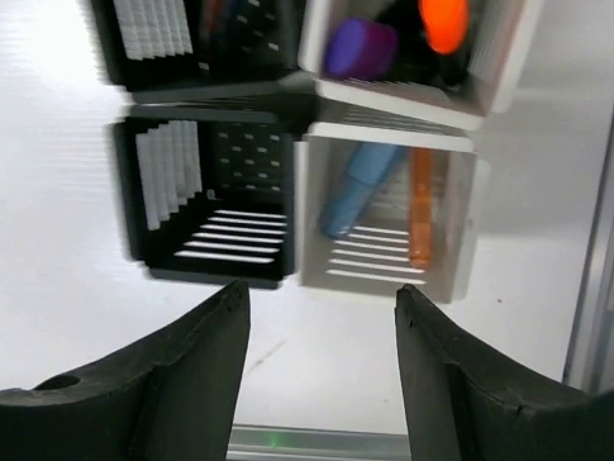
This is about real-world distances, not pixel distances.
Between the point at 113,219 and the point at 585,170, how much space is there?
1.062 ft

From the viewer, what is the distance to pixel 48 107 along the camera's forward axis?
343 millimetres

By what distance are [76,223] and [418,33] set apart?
276mm

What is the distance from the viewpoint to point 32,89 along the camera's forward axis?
13.40 inches

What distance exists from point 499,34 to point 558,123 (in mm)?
108

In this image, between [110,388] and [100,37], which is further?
[100,37]

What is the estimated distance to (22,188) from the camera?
0.37 meters

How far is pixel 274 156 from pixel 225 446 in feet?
0.75

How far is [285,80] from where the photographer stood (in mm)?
208

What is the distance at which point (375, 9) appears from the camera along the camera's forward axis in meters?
0.28

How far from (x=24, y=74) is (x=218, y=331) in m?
0.30

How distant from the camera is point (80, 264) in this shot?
0.39 m

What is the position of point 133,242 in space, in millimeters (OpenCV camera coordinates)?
(-84, 6, 247)

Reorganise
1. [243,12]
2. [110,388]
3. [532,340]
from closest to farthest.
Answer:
1. [110,388]
2. [243,12]
3. [532,340]

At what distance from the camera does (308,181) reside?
0.23 metres

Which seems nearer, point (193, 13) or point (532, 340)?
point (193, 13)

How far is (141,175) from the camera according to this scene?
0.809 feet

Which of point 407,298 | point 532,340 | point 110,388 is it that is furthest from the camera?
point 532,340

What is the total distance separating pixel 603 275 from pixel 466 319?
9.8 centimetres

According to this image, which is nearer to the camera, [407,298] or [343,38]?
[407,298]

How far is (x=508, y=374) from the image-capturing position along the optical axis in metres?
0.08

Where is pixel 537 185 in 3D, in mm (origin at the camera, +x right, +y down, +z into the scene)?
(148, -29, 309)

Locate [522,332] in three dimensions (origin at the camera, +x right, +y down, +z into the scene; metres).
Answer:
(0.156, 0.074, 0.351)
